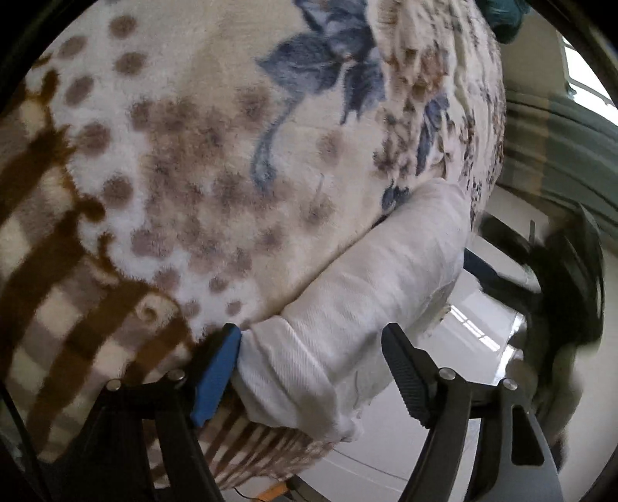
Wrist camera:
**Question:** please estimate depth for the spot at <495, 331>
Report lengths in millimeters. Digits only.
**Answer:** 640

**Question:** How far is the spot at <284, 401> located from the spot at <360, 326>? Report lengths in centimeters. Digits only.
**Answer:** 5.7

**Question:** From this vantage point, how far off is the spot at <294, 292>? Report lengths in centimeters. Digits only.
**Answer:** 13.2

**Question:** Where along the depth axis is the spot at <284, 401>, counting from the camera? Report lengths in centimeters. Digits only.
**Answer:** 10.8

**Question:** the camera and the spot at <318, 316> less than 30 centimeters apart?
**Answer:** yes

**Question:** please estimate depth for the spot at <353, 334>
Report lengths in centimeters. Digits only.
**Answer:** 11.9

